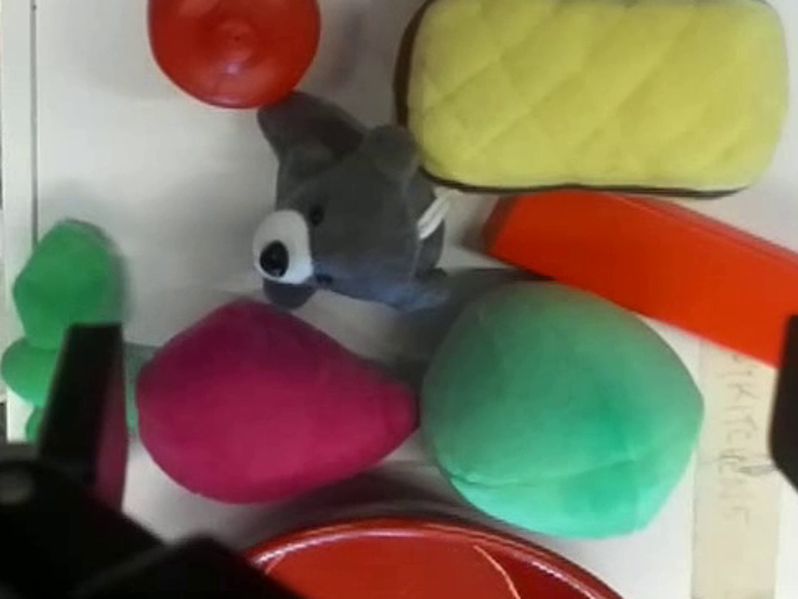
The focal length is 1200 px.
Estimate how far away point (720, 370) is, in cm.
34.2
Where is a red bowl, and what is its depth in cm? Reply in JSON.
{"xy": [396, 575], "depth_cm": 37.5}
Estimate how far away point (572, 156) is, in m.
0.270
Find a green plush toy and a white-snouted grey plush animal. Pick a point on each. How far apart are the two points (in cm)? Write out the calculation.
Green plush toy: at (557, 386), depth ≈ 28.5 cm
White-snouted grey plush animal: at (352, 230), depth ≈ 27.9 cm
Offset across the image ≈ 6.2 cm
Depth offset = 28.5 − 27.9 = 0.6 cm
Total distance = √(offset across the image² + depth offset²) = √(6.2² + 0.6²) = 6.2 cm
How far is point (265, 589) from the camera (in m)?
0.094
